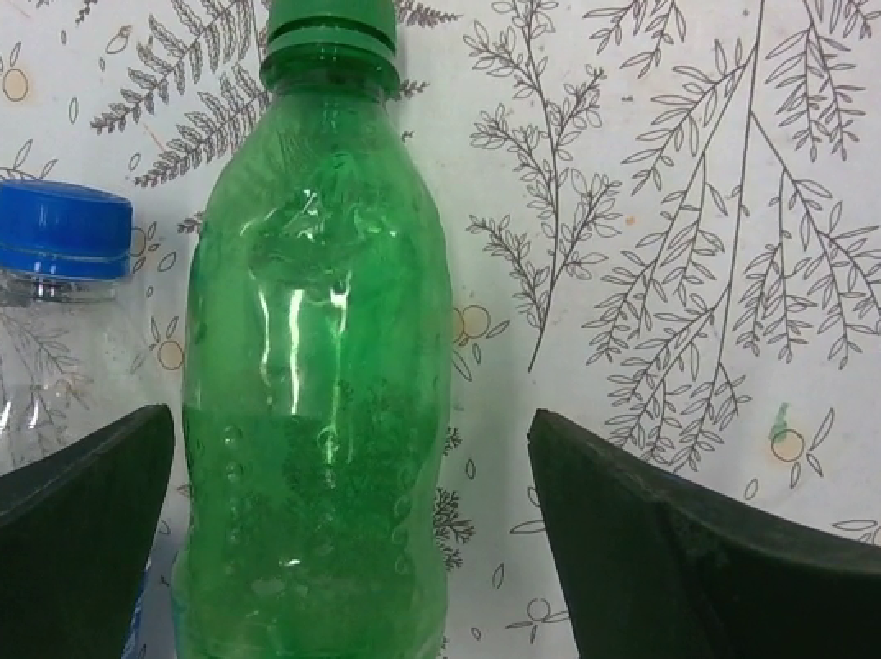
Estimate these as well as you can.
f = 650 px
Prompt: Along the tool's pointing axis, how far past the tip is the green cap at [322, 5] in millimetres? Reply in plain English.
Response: 62 mm along the approach axis.

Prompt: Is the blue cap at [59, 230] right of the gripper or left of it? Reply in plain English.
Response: left

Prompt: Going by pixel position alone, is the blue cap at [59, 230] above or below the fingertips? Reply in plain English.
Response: In the camera image, the blue cap at [59, 230] is above the fingertips.

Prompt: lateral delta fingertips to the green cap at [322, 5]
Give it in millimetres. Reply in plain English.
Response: Should be 7 mm to the left.

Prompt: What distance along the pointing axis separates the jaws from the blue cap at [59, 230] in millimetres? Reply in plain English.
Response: Roughly 25 mm ahead of the tips.

